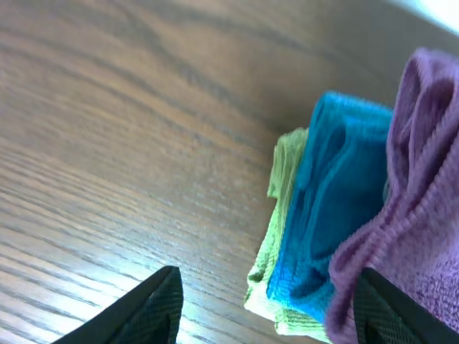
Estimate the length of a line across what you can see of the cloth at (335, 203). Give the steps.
Actual size ≈ 10.8 cm
Opposite edges: (307, 313), (363, 100)
Apparent size = √((363 − 307)² + (313 − 100)²) = 220 px
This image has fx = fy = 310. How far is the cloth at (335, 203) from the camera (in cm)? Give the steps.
Distance = focal length × actual size / apparent size = 310 × 10.8 / 220 = 15.2 cm
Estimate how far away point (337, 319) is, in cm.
11.2
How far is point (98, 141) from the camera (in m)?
0.208
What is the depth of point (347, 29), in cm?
23.5
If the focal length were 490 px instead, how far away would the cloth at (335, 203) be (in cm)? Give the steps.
Distance = focal length × actual size / apparent size = 490 × 10.8 / 220 = 24.1 cm
